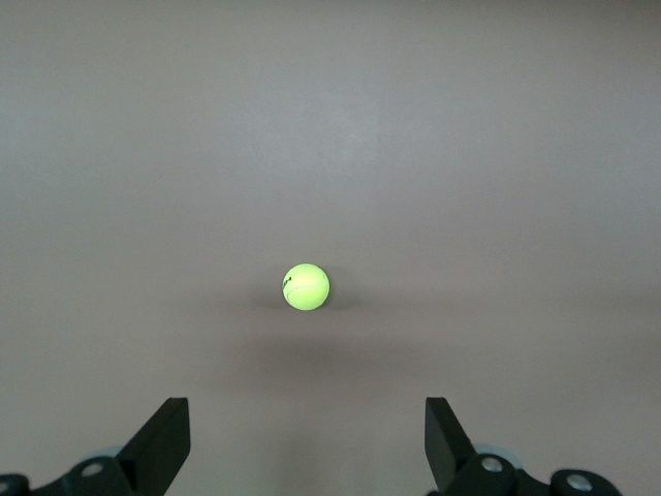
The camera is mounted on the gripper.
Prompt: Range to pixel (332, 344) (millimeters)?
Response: 590 millimeters.

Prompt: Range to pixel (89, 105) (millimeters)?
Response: 524 millimeters.

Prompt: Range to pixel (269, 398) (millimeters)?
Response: 603 millimeters.

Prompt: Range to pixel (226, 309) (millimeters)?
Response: 580 millimeters.

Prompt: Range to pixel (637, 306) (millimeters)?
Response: 576 millimeters.

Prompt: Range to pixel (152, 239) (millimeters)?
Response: 561 millimeters.

